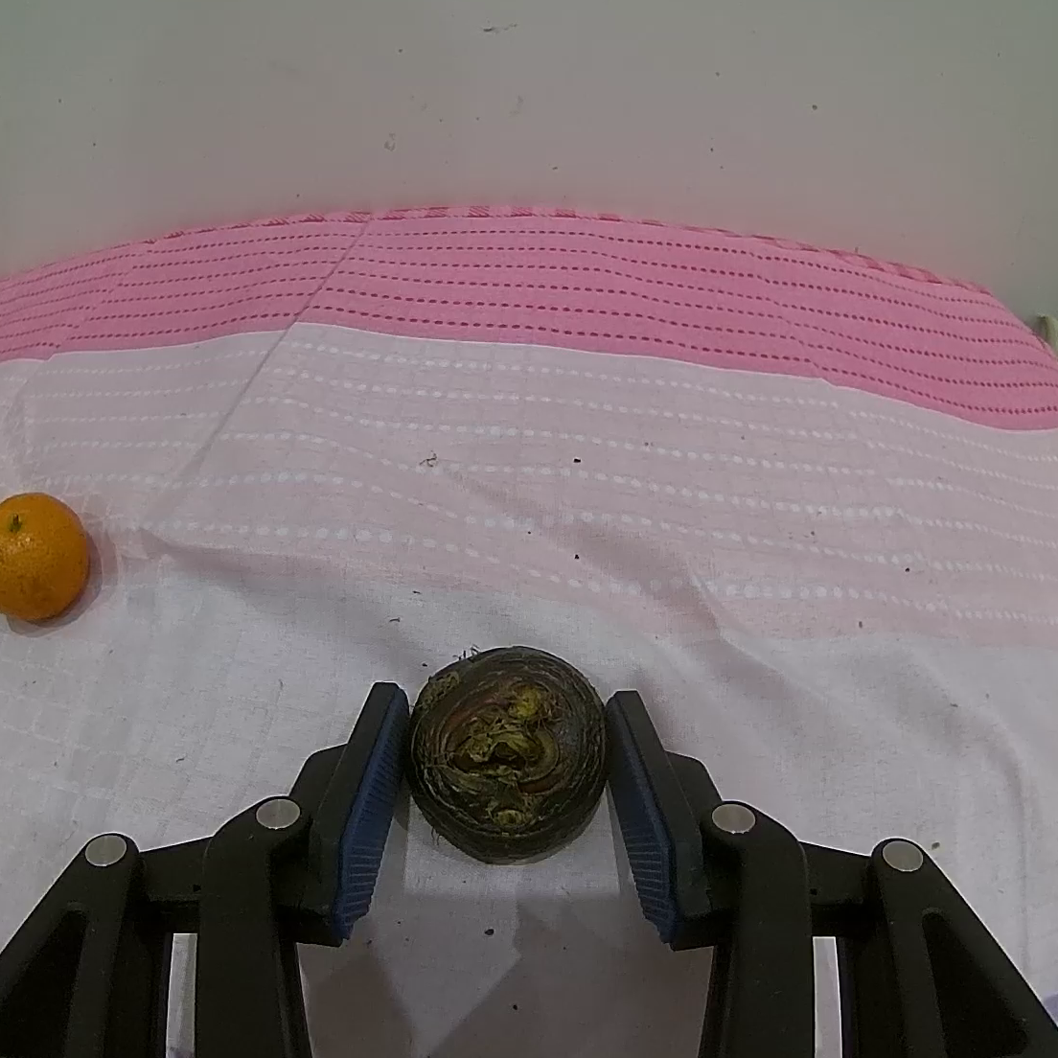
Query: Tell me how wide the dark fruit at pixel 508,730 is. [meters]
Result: Close to 0.036 m.
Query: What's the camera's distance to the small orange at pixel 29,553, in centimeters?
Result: Close to 12.0 cm.
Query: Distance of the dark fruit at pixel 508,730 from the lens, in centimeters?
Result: Somewhere near 9.8 cm.
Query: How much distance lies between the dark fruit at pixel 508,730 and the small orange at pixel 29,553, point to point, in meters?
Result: ~0.131 m
